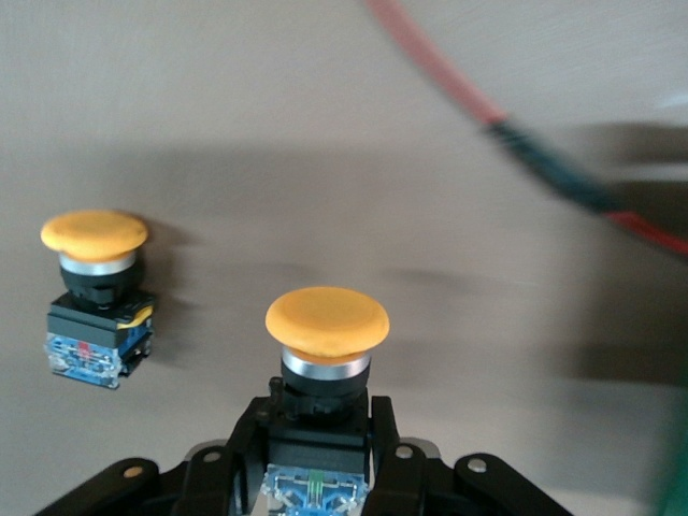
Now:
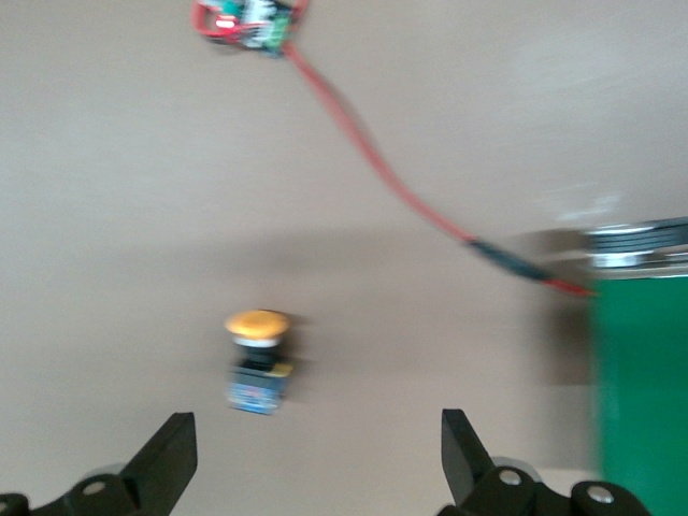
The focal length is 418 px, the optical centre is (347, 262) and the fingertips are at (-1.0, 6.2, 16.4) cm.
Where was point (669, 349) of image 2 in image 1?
out of view
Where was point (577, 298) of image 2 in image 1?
[661, 252]
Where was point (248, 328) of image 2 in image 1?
[72, 239]
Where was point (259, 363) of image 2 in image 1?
[89, 301]
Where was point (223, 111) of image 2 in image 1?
out of view
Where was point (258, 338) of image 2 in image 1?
[87, 258]
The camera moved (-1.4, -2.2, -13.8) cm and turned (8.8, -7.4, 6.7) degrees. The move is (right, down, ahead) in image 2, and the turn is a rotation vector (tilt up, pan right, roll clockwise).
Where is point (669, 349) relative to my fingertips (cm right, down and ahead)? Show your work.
In image 1: out of view, so can't triangulate
Depth ≈ 22.3 cm
Right of the camera ≈ 17.4 cm
Down from the camera ≈ 4.7 cm
Offset = (right, down, depth) - fingertips = (17.4, 4.7, 22.3) - (-1.0, 6.2, 16.4) = (18.4, -1.5, 5.9) cm
Between the fingers? no
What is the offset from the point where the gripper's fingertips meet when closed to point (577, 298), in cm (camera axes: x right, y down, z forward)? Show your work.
In image 1: (661, 252)
Lens distortion: small
Without the rotation = (661, 252) rotated by (-8.8, 7.4, -6.7) degrees = (756, 274)
Shift in x = 756 - 577 = 179 px
Pixels from centre = 756 - 347 = 409 px
Depth = (focal length × move right - pixels from centre × move ahead) / shift = (418 × (-1.4) - 409 × (-13.8)) / 179 = (-585.2 - (-5644.2)) / 179 = 5059 / 179 = 28.3 cm
Right of the camera ≈ 15.8 cm
Down from the camera ≈ 2.4 cm
Offset = (right, down, depth) - fingertips = (15.8, 2.4, 28.3) - (-1.0, 6.2, 16.4) = (16.8, -3.8, 11.9) cm
Between the fingers? no
